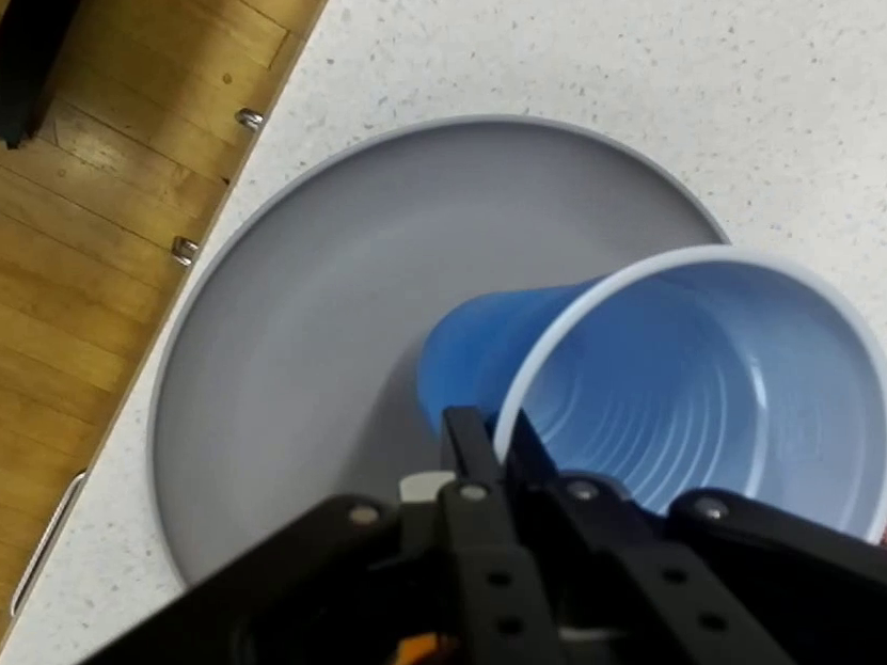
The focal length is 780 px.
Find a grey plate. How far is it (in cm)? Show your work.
Position in the image: (471, 206)
Endpoints: (155, 490), (602, 138)
Size in the image = √((602 - 155)² + (490 - 138)²) = 569 px
Actual size ≈ 21.7 cm
Distance from the camera = focal length · actual size / size in the image = 780 · 21.7 / 569 = 29.7 cm
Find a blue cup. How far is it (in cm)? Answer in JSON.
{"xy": [694, 375], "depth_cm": 21.2}
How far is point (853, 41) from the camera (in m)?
0.318
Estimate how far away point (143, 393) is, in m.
0.304
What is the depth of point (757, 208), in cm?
33.1
